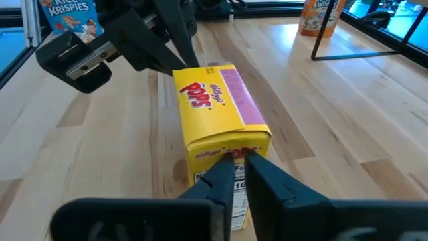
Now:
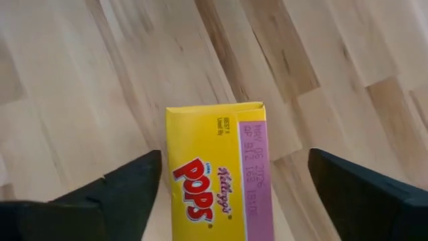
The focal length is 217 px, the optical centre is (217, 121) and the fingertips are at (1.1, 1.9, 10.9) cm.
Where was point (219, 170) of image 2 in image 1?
[210, 85]
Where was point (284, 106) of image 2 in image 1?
[282, 164]
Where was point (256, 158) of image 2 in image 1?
[234, 81]
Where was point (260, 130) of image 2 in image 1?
[233, 72]
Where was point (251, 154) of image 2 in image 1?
[230, 79]
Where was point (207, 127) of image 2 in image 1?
[202, 71]
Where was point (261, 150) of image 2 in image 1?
[236, 79]
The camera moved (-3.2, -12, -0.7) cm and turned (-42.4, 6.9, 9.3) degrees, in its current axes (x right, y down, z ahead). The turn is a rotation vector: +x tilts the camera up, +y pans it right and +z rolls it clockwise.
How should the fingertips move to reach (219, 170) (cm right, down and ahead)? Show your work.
Match in image 1: (210, 85)
Lens distortion: small
With the camera's turn undone = (210, 85) rotated by (42.4, -6.9, -9.3) degrees = (141, -151)
Parallax in y = -151 - 170 = -321 px
Pixels from centre = -151 - 121 = -272 px
Depth = (focal length * move down - pixels from centre * move ahead) / parallax = (217 * (-12) - (-272) * (-0.7)) / (-321) = (-2604 - 190.4) / (-321) = -2794.4 / (-321) = 8.7 cm
Right of the camera = (x - centre x) * depth / focal length = (219 - 217) * 8.7 / 217 = 0.1 cm
Down from the camera = (y - centre y) * depth / focal length = (170 - 121) * 8.7 / 217 = 2.0 cm
Offset = (right, down, depth) - fingertips = (0.1, 2.0, 8.7) - (1.1, 1.9, 10.9) = (-1.0, 0.1, -2.2) cm
Between the fingers? yes
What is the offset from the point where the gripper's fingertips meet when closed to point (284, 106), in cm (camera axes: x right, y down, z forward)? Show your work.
Match in image 1: (282, 164)
Lens distortion: small
With the camera's turn undone = (282, 164) rotated by (42.4, -6.9, -9.3) degrees = (253, -20)
Parallax in y = -20 - 106 = -126 px
Pixels from centre = -20 - 121 = -141 px
Depth = (focal length * move down - pixels from centre * move ahead) / parallax = (217 * (-12) - (-141) * (-0.7)) / (-126) = (-2604 - 98.7) / (-126) = -2702.7 / (-126) = 21.4 cm
Right of the camera = (x - centre x) * depth / focal length = (284 - 217) * 21.4 / 217 = 6.6 cm
Down from the camera = (y - centre y) * depth / focal length = (106 - 121) * 21.4 / 217 = -1.5 cm
Offset = (right, down, depth) - fingertips = (6.6, -1.5, 21.4) - (1.1, 1.9, 10.9) = (5.5, -3.4, 10.5) cm
Between the fingers? no
